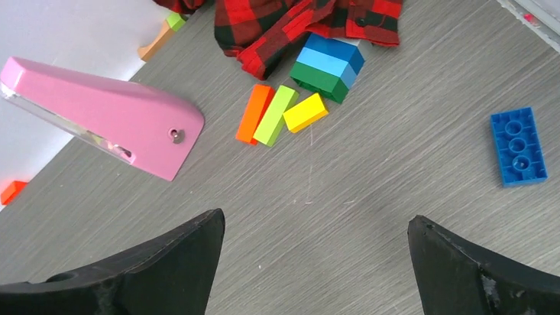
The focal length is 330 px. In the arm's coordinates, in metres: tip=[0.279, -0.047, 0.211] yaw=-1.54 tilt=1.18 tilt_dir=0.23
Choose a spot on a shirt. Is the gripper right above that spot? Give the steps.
Shirt: at (260, 26)
Where the gripper would land: (406, 248)
Offset right in the picture ≈ -0.149 m
Offset up in the picture ≈ 0.272 m
Picture right, in the arm's axes = (cos(yaw), sin(yaw)) = (cos(-1.54), sin(-1.54)) = (0.031, -1.000)
Picture up, in the arm's axes = (-sin(yaw), cos(yaw)) = (1.000, 0.031)
Move = offset right * picture right + offset up * picture up = -0.149 * (0.031, -1.000) + 0.272 * (1.000, 0.031) = (0.267, 0.157) m
Goal = tip + move = (0.279, -0.047) + (0.267, 0.157) = (0.546, 0.110) m
Length of the move = sqrt(0.267^2 + 0.157^2) = 0.310 m
Lined up (within 0.02 m)? 0.310 >= 0.02, so no
